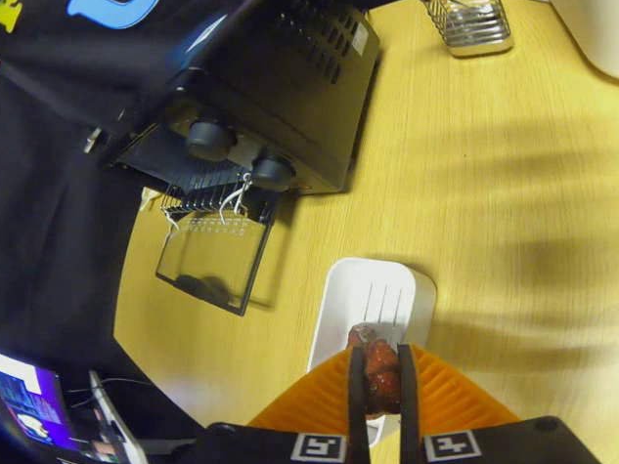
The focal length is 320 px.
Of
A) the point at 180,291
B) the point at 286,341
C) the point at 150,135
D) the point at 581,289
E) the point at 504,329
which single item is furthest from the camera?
the point at 180,291

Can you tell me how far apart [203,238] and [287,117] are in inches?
10.93

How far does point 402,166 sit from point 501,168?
0.286ft

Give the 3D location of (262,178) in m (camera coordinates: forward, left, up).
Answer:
(0.254, 0.039, 0.049)

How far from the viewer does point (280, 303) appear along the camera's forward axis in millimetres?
319

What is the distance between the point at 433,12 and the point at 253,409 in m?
0.513

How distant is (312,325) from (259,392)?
12.4 centimetres

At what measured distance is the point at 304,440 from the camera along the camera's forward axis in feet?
0.222

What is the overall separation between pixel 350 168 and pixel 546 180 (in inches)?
7.38

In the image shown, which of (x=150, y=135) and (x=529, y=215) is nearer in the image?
(x=529, y=215)

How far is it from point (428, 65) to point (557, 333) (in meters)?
0.320

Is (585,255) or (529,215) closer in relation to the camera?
(585,255)

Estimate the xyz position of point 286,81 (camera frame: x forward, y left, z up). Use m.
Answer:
(0.229, 0.024, 0.135)

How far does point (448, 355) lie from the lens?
0.656 feet

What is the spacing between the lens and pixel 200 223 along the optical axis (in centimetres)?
47.1

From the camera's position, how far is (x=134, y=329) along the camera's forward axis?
2.103 ft

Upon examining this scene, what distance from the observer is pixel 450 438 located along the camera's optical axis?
61mm

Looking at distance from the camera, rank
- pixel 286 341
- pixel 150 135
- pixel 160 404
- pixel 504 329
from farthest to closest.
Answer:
pixel 160 404, pixel 286 341, pixel 150 135, pixel 504 329

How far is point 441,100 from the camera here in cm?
26.1

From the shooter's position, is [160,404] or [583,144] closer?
[583,144]

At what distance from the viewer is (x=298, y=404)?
9.4 cm

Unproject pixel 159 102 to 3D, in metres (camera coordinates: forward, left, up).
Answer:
(0.190, 0.110, 0.100)

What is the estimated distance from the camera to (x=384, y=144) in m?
0.291
